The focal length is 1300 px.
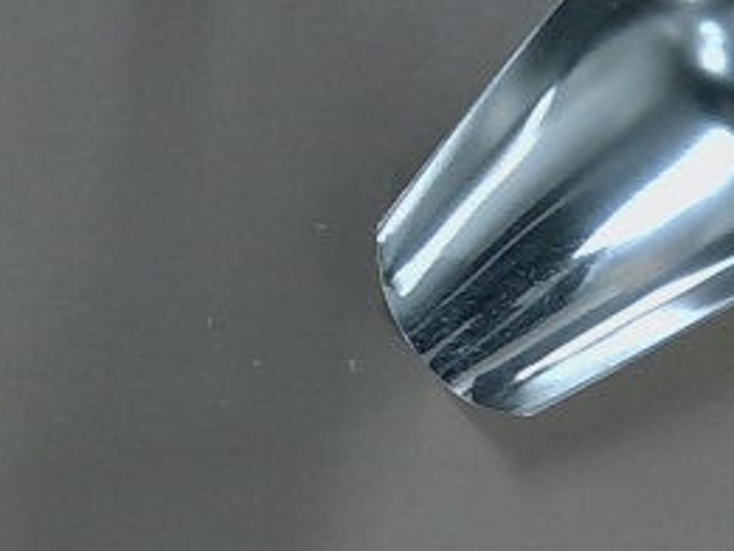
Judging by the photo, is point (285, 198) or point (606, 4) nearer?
point (606, 4)

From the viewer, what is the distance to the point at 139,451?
0.385m

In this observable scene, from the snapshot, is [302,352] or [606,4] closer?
[606,4]

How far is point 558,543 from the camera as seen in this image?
367 mm

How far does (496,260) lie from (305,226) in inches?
2.44

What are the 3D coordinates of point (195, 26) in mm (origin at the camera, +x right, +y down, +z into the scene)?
(-51, -74, 406)

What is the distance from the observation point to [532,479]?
0.371 meters

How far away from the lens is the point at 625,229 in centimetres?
35.6

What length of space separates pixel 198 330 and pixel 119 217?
41mm

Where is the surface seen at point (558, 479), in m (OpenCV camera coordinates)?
(0.055, 0.059, 0.370)

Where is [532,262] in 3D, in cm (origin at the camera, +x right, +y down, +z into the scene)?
(4.6, -0.4, 36.1)

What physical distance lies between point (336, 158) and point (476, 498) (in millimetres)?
109

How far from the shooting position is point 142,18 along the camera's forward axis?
0.409 metres

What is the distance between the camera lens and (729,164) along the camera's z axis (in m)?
0.353

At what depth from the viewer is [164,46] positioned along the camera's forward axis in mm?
406

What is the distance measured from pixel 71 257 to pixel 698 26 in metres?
0.193

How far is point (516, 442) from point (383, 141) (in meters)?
0.098

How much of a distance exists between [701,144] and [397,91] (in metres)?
0.094

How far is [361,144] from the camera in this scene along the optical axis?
394 millimetres

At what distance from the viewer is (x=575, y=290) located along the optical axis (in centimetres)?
35.7
